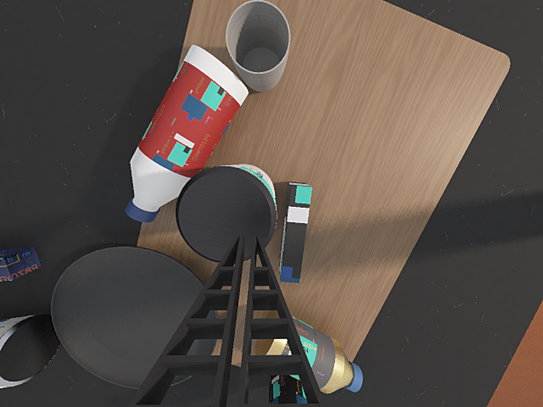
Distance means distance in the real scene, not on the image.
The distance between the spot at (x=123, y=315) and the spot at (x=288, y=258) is 0.25 m.
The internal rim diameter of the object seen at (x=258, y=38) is 0.05 m.
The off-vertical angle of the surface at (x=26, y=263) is 0°.
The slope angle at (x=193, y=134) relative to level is 32°.
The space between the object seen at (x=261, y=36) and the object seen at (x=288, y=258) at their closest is 0.10 m.
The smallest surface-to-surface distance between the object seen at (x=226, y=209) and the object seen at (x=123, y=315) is 0.08 m.
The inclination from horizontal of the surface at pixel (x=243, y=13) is 89°.
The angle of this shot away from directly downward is 12°.
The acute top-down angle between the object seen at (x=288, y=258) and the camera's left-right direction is 85°.
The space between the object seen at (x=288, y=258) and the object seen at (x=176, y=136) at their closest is 0.09 m.
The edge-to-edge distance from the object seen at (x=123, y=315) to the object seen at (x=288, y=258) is 0.09 m.
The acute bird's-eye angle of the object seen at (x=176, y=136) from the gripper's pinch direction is 56°.
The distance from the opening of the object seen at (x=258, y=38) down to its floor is 0.06 m.
